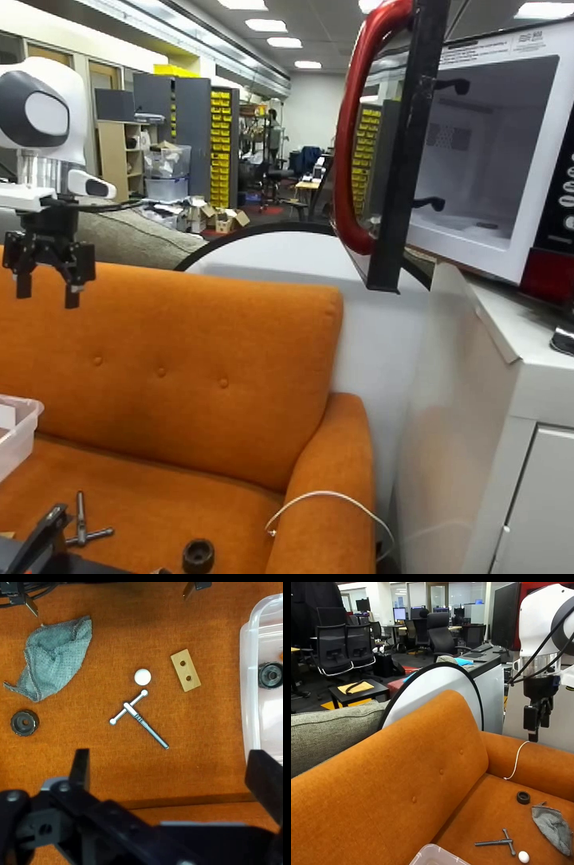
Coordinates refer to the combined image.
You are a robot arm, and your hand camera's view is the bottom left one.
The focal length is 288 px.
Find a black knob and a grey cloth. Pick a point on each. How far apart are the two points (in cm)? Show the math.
Black knob: at (272, 674), depth ≈ 63.2 cm
Grey cloth: at (56, 657), depth ≈ 63.2 cm
Gap across the image ≈ 47.3 cm
Depth gap = 63.2 - 63.2 = 0.0 cm
Distance = √(gap across the image² + depth gap²) = √(47.3² + 0.0²) = 47.3 cm
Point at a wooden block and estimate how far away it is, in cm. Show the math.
Location: (186, 670)
Edges: (178, 652), (193, 689)
Apparent span = √((193 - 178)² + (689 - 652)²) = 40 px
Actual span ≈ 9.0 cm
Depth = focal length · actual span / apparent span = 288 · 9.0 / 40 = 64.8 cm
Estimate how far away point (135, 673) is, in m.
0.665
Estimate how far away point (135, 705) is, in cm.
68.0
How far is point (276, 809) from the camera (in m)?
0.133
